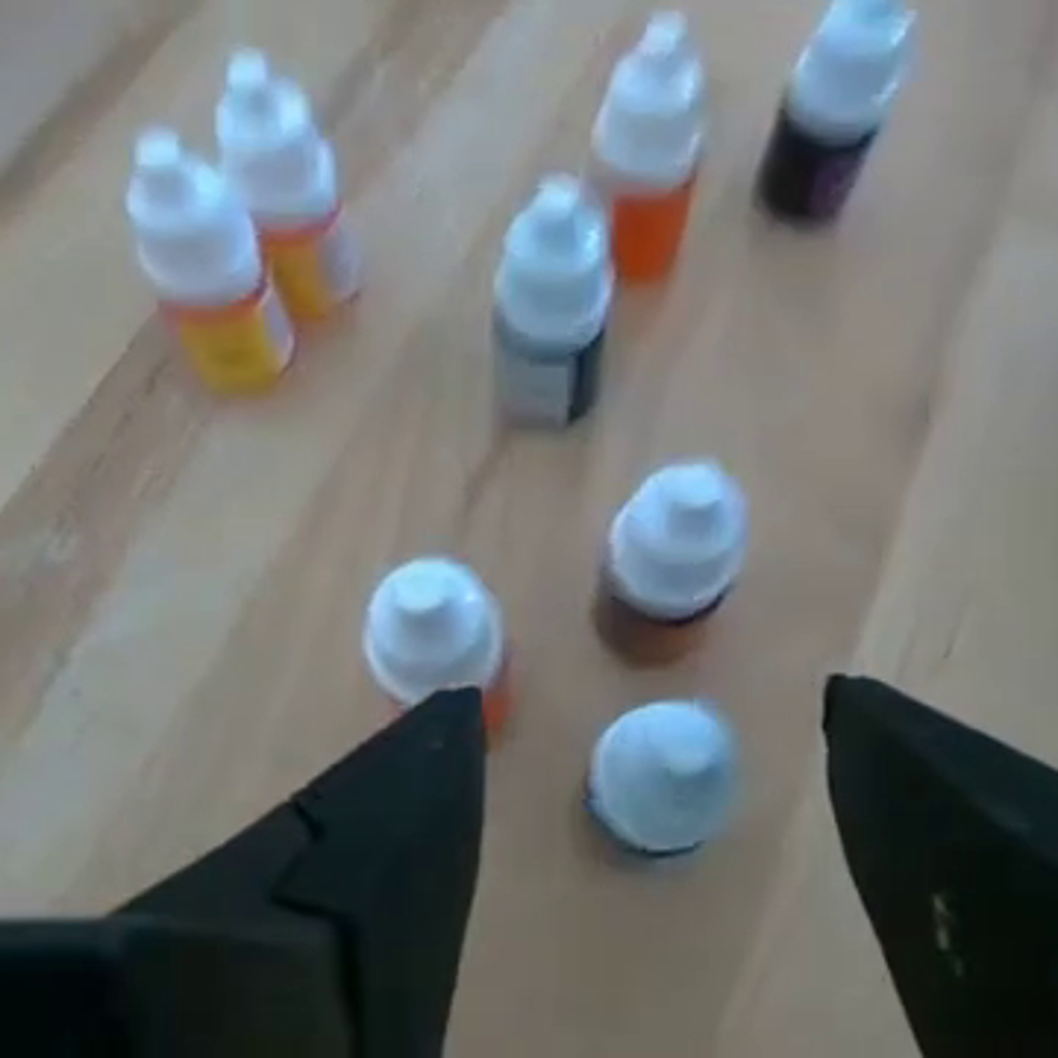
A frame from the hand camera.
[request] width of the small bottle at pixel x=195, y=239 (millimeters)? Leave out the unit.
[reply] 17
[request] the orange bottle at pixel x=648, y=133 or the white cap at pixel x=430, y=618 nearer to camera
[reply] white cap
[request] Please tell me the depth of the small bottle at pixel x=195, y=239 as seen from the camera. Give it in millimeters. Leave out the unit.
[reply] 141
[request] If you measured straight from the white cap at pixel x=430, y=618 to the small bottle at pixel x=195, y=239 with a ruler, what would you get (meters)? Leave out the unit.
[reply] 0.07
